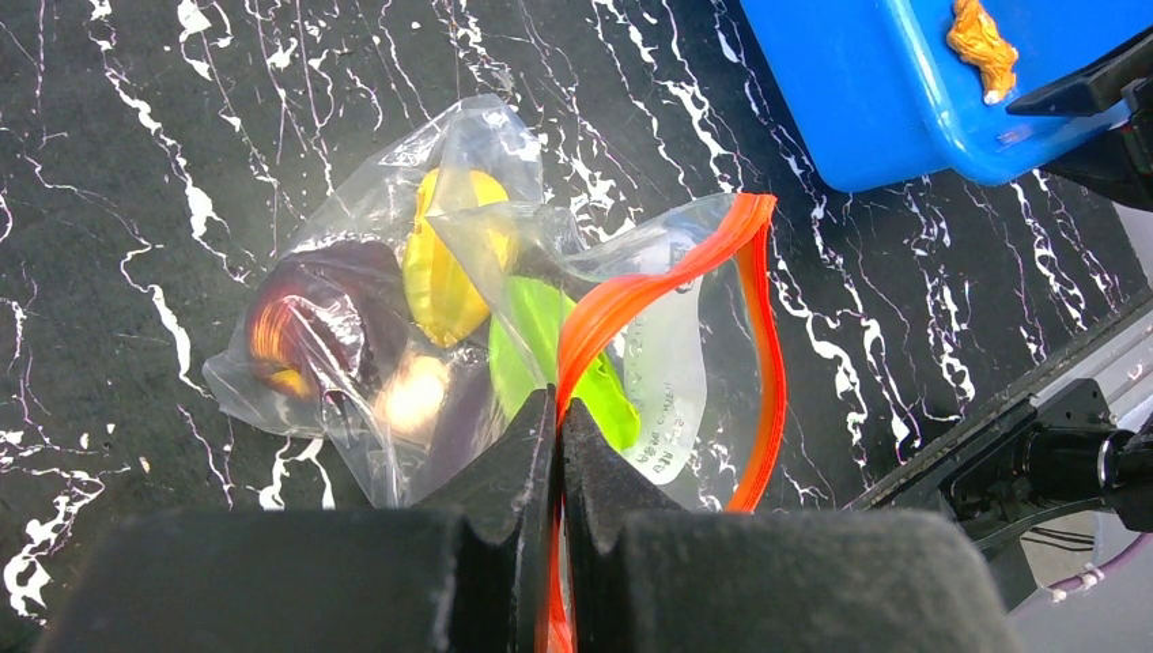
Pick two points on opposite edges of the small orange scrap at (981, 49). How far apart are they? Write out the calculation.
Real size: about 3.8 cm
Opposite edges: (963, 61), (1001, 37)
Apparent size = sqrt((1001 - 963)^2 + (61 - 37)^2) = 45 px
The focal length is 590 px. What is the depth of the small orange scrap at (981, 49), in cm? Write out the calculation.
Depth = focal length * real size / apparent size = 590 * 3.8 / 45 = 49.8 cm
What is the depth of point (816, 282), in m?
0.431
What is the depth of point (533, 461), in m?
0.096
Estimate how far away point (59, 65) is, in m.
0.298
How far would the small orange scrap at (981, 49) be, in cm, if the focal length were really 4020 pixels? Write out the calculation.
Depth = focal length * real size / apparent size = 4020 * 3.8 / 45 = 339.5 cm
